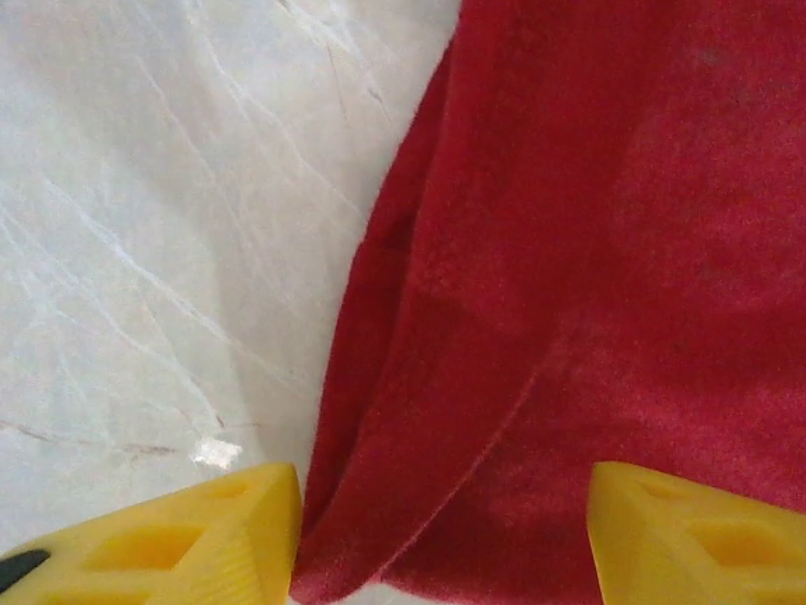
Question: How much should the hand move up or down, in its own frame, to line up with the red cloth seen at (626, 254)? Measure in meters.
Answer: up 0.033 m

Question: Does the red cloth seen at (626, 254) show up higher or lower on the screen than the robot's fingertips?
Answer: higher

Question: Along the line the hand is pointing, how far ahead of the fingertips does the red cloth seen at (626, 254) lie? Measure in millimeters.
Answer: roughly 25 mm

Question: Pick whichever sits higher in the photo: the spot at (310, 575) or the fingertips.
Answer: the fingertips

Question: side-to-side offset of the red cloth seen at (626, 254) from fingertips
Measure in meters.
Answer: right 0.033 m

